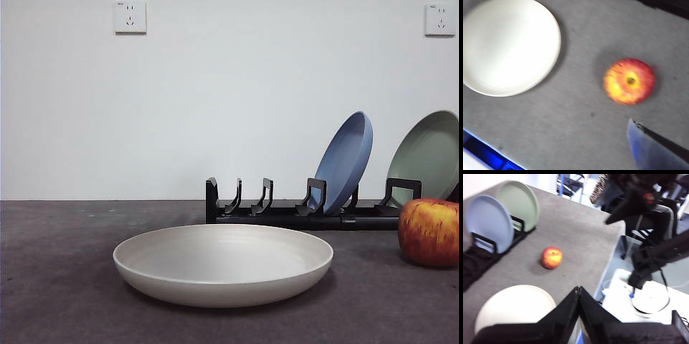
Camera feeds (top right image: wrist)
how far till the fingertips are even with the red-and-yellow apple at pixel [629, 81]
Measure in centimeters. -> The red-and-yellow apple at pixel [629, 81]: 21.0 centimeters.
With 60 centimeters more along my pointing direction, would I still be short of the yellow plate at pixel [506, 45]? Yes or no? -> No.
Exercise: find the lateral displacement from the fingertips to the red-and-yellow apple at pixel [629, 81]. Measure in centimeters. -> Roughly 11.5 centimeters right for the red-and-yellow apple at pixel [629, 81].
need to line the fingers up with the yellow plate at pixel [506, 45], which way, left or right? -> Left, as far as I can tell.
